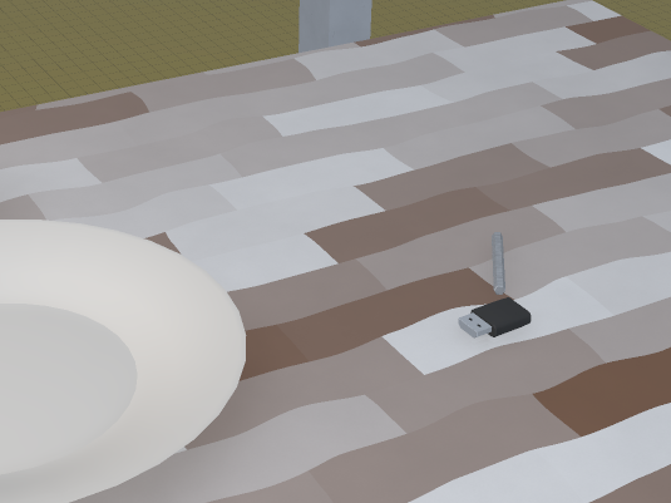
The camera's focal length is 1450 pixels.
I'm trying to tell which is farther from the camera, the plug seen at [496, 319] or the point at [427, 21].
point at [427, 21]
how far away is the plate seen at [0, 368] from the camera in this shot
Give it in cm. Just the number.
62.8
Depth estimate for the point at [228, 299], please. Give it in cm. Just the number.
64.8
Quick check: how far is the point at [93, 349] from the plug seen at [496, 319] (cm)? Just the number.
18.4
